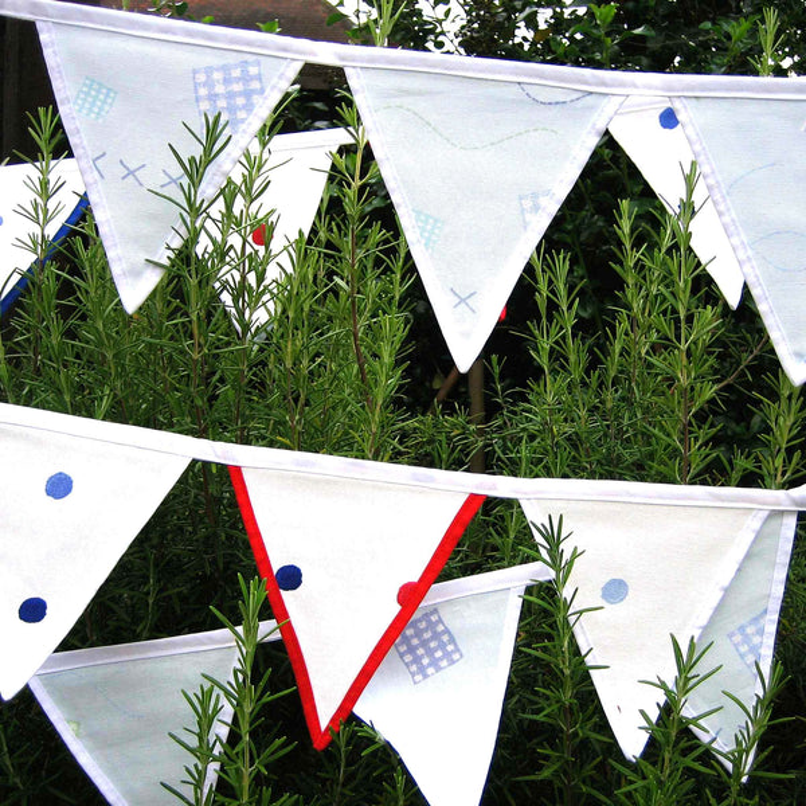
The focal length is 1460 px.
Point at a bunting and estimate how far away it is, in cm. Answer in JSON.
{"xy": [474, 180], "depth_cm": 99.0}
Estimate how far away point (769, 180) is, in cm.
100.8
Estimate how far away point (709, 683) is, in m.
0.951
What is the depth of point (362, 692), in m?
0.929
